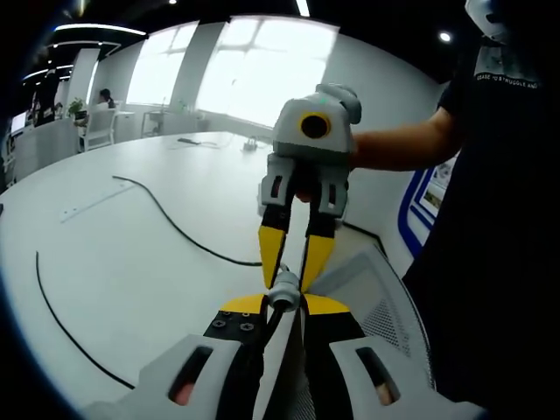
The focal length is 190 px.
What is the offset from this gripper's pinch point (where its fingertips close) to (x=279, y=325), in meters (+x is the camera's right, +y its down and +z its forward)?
(-0.009, 0.131, 0.152)

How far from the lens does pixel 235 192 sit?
0.659 meters

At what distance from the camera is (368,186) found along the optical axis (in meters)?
2.323

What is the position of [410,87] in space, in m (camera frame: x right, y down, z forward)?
(1.747, -1.711, 1.641)

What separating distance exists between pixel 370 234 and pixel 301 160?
2791 millimetres

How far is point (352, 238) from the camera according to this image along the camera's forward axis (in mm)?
2365

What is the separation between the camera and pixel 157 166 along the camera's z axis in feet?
2.075

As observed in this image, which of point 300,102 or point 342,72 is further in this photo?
point 342,72

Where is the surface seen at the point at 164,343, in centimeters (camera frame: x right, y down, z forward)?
(-16.5, 18.2, 16.8)

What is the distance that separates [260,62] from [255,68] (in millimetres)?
124

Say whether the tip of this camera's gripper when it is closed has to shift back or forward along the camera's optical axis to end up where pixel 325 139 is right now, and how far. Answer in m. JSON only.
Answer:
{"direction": "forward", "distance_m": 0.044}

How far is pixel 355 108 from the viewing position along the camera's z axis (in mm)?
156

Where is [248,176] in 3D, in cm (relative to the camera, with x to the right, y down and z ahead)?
(-16.0, -16.8, 84.8)

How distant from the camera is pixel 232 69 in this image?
225.0cm

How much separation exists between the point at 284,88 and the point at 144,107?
3162 millimetres

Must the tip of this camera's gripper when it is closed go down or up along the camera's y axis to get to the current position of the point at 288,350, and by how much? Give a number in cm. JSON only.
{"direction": "down", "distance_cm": 15.9}

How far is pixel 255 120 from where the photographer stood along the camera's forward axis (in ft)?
8.263

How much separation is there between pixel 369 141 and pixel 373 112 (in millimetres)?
2319

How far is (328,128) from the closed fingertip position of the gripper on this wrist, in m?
0.143

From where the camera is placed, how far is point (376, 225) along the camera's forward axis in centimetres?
248.8

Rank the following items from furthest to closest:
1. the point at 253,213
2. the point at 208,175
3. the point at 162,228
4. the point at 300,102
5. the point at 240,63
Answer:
the point at 240,63
the point at 208,175
the point at 253,213
the point at 162,228
the point at 300,102

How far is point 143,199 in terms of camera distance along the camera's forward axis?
0.426m

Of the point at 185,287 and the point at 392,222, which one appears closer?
the point at 185,287

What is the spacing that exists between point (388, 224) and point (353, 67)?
7.352ft

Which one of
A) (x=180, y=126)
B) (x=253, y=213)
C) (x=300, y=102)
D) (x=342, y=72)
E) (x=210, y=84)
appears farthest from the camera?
(x=210, y=84)

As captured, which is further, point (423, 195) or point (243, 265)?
point (423, 195)

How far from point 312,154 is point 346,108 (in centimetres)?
6.1
